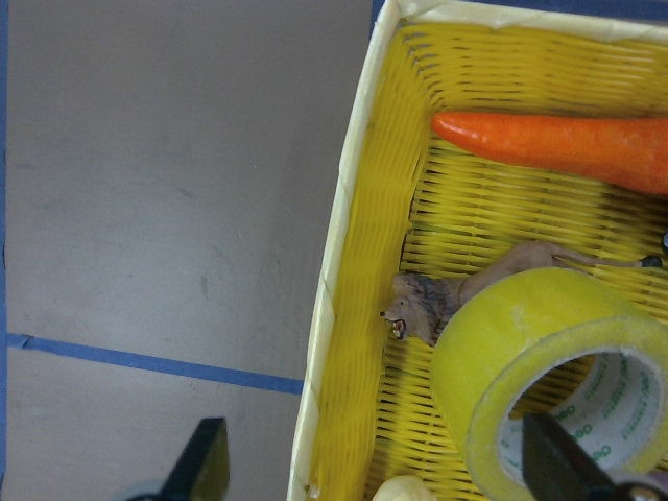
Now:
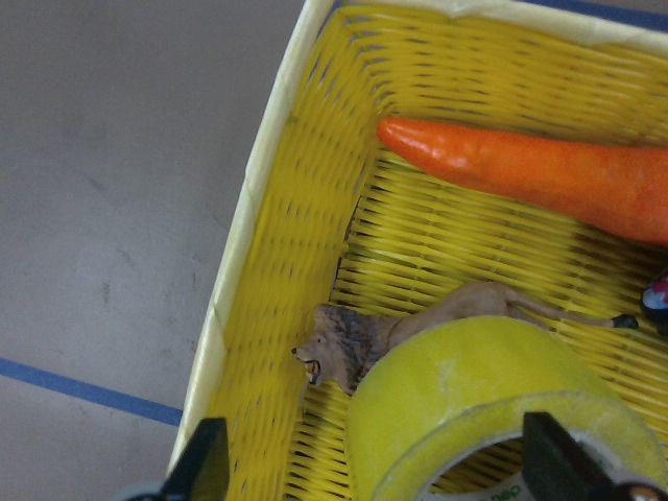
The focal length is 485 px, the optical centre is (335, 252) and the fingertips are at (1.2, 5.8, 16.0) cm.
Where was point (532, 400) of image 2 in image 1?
[591, 326]
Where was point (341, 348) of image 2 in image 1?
[423, 306]
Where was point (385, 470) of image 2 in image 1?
[482, 392]
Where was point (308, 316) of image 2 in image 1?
[386, 285]
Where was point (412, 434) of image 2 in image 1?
[500, 363]
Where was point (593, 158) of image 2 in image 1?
[616, 131]
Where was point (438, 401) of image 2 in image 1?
[518, 335]
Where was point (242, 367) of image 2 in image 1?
[345, 330]
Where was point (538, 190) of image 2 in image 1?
[572, 161]
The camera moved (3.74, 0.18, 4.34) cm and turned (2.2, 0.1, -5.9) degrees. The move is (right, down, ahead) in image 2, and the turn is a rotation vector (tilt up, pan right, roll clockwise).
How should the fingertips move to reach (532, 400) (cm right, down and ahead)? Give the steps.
Same point in image 1: (591, 326)
Lens distortion: small
Without the rotation = (591, 326) rotated by (-2.2, -0.1, 5.9) degrees = (582, 371)
Disparity in x = 582 - 532 = 50 px
Pixels from centre = 582 - 335 = 247 px
Depth = (focal length * move right - pixels from centre * move ahead) / disparity = (485 * 3.74 - 247 * 4.34) / 50 = (1813.9 - 1071.98) / 50 = 741.92 / 50 = 14.8 cm
Right of the camera = (x - centre x) * depth / focal length = (532 - 335) * 14.8 / 485 = 6.0 cm
Down from the camera = (y - centre y) * depth / focal length = (400 - 252) * 14.8 / 485 = 4.5 cm
From the fingertips = (right, down, depth) - fingertips = (6.0, 4.5, 14.8) - (1.2, 5.8, 16.0) = (4.8, -1.3, -1.2) cm
Between the fingers? maybe
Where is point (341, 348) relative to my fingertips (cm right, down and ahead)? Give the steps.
Same point in image 1: (423, 306)
Lens distortion: small
Without the rotation = (423, 306) rotated by (-2.2, -0.1, 5.9) degrees = (416, 334)
Disparity in x = 416 - 341 = 75 px
Pixels from centre = 416 - 335 = 81 px
Depth = (focal length * move right - pixels from centre * move ahead) / disparity = (485 * 3.74 - 81 * 4.34) / 75 = (1813.9 - 351.54) / 75 = 1462.36 / 75 = 19.5 cm
Right of the camera = (x - centre x) * depth / focal length = (341 - 335) * 19.5 / 485 = 0.2 cm
Down from the camera = (y - centre y) * depth / focal length = (348 - 252) * 19.5 / 485 = 3.9 cm
From the fingertips = (right, down, depth) - fingertips = (0.2, 3.9, 19.5) - (1.2, 5.8, 16.0) = (-1.0, -1.9, 3.5) cm
Between the fingers? no
